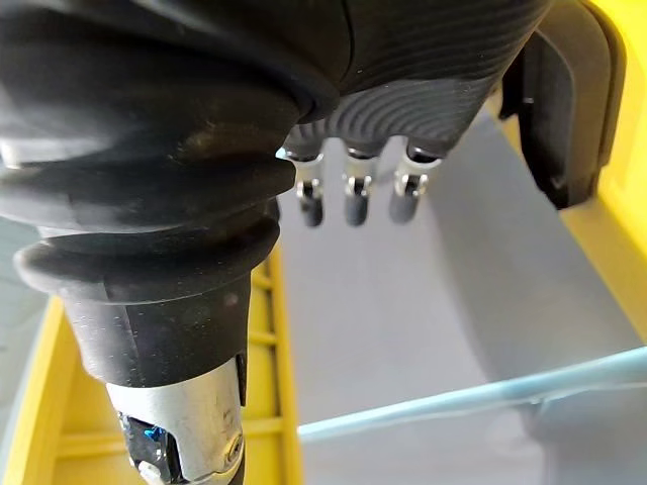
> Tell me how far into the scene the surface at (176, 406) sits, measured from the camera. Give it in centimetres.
The camera is 7.1 centimetres from the surface at (176, 406).
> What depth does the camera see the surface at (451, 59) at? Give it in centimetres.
Its depth is about 7.3 centimetres.
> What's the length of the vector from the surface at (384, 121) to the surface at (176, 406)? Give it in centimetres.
~9.6 centimetres
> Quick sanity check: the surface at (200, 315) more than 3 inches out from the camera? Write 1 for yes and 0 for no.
0
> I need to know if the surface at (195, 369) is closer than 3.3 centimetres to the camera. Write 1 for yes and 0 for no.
0
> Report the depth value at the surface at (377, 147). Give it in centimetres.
I'd estimate 12.4 centimetres.
